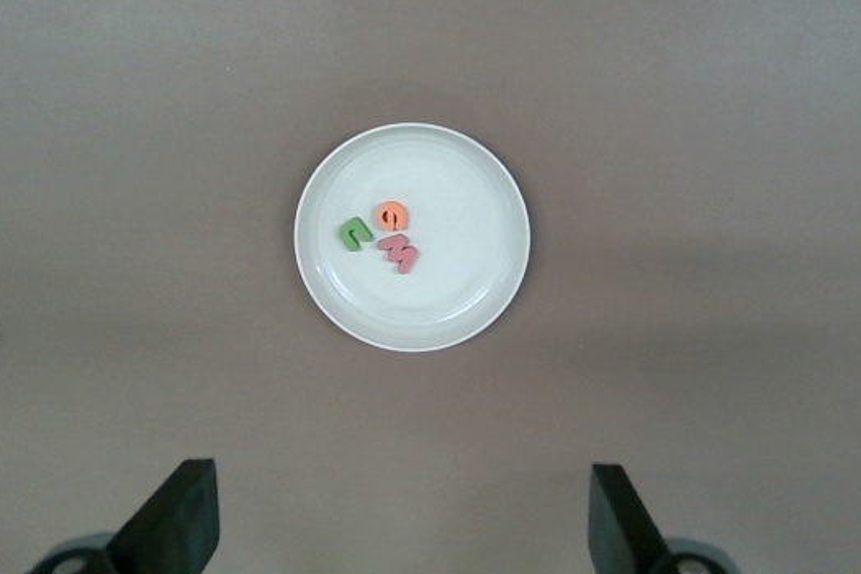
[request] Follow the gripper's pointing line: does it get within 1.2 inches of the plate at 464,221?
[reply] no
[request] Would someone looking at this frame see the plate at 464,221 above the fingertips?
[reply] yes
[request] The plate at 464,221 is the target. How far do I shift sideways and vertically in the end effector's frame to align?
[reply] 1.0 inches right, 1.5 inches up
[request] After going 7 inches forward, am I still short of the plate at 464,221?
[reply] yes
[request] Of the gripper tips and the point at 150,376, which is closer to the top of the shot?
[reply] the point at 150,376
